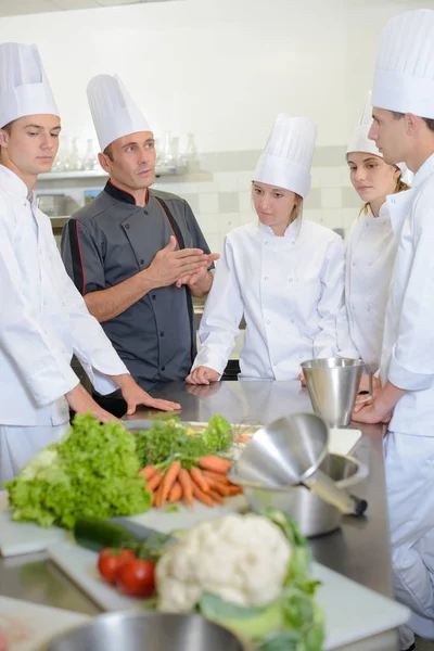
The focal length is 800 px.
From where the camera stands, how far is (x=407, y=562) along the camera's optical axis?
7.14 ft

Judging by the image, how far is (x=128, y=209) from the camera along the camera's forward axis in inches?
123

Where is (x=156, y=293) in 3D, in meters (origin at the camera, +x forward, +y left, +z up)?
(3.07, 0.23, 0.12)

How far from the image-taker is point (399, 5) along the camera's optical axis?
4.95m

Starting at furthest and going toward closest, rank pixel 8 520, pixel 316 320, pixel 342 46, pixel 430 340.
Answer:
pixel 342 46, pixel 316 320, pixel 430 340, pixel 8 520

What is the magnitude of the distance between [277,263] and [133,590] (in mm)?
1905

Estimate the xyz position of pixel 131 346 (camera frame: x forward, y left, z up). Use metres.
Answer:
(3.04, 0.32, -0.08)

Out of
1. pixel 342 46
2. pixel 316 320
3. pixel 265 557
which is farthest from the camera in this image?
pixel 342 46

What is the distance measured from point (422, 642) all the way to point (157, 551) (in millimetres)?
1890

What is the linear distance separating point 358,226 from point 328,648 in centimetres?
194

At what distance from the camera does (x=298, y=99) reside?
5094 millimetres

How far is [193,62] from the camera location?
5188 mm

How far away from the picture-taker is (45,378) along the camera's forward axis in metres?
2.19

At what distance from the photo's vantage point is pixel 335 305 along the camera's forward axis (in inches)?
111

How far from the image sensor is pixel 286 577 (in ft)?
3.36

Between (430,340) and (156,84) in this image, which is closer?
(430,340)

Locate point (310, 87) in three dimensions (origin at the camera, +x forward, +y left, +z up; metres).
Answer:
(5.08, -0.59, 1.50)

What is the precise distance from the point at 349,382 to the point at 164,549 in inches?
39.8

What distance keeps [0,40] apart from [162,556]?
511 centimetres

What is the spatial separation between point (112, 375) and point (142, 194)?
0.92 m

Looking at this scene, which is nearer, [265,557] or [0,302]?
[265,557]

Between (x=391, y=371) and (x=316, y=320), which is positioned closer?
(x=391, y=371)

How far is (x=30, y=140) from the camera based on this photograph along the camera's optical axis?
238cm
